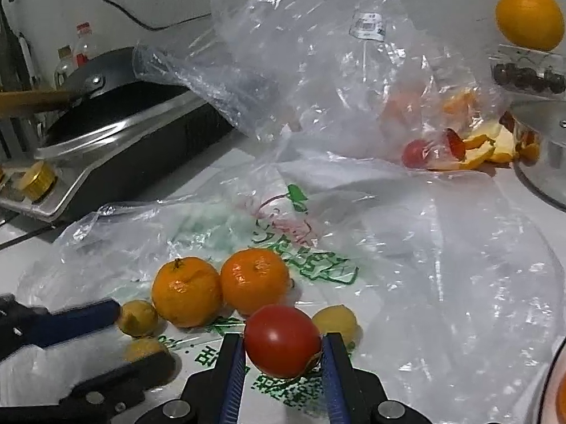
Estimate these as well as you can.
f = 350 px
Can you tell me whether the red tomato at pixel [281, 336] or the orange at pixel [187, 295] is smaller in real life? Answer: the red tomato
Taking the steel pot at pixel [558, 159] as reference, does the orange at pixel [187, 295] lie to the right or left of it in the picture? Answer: left
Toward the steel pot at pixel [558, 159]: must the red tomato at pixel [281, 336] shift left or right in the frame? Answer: right
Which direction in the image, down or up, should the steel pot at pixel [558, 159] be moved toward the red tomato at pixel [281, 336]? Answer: down
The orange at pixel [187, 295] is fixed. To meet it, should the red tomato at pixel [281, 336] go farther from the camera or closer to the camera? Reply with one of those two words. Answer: farther
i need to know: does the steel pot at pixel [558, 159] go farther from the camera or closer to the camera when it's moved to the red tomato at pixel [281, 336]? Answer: closer
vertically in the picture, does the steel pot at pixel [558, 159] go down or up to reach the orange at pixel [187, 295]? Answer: down
